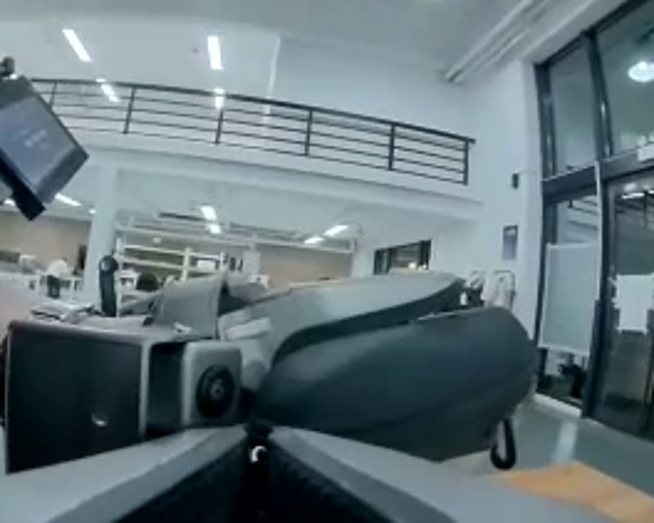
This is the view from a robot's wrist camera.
camera to point (261, 45) distance pls
(Unit: meters) Roughly is fine.
Point (261, 45) sits 4.4 m from the camera.
What's the distance to point (489, 142) from the camera position? (Unit: meters) Roughly is fine.
Point (489, 142) appears at a camera distance of 4.7 m.
need distance the case near (395, 368) to point (85, 182)
(Unit: meters) Roughly is fine.
The estimated distance from point (85, 182) to the case near (395, 368) is 5.1 m.
In terms of distance to the camera, which is greater: point (533, 197) or the case near (395, 368)?
Of point (533, 197) and the case near (395, 368), the one sitting further away is point (533, 197).
